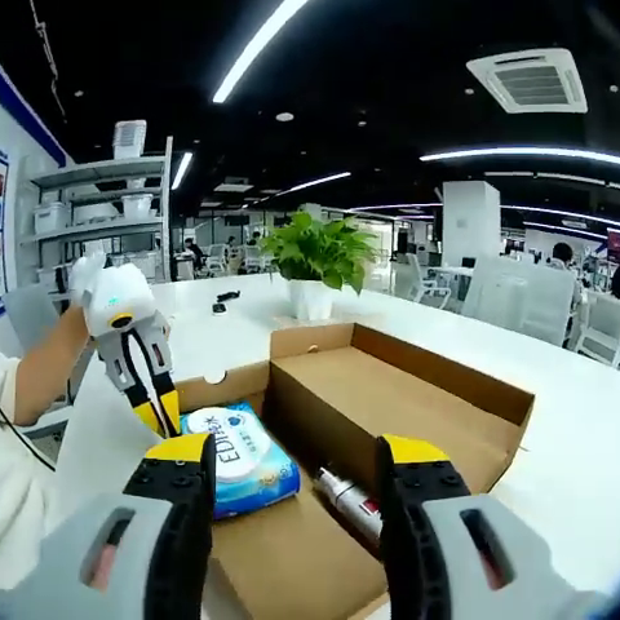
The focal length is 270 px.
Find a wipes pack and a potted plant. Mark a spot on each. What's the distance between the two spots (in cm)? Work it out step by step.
Wipes pack: pixel (257, 474), depth ~ 20.9 cm
Potted plant: pixel (320, 257), depth ~ 75.0 cm
Gap across the image ~ 32.6 cm
Depth gap = 75.0 - 20.9 = 54.1 cm
Straight-line distance = sqrt(gap across the image**2 + depth gap**2) = sqrt(32.6**2 + 54.1**2) = 63.2 cm
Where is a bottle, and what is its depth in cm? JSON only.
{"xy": [344, 494], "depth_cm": 20.6}
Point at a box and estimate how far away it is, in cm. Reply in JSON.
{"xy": [337, 386], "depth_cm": 28.9}
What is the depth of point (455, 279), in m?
3.417
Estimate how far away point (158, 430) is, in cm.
24.6
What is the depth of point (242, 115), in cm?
269.4
